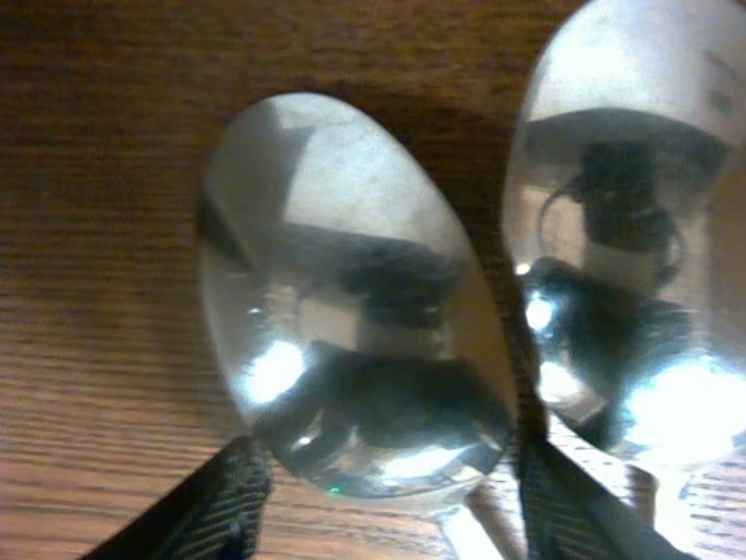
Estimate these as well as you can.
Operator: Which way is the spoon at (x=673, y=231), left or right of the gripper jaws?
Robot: Right.
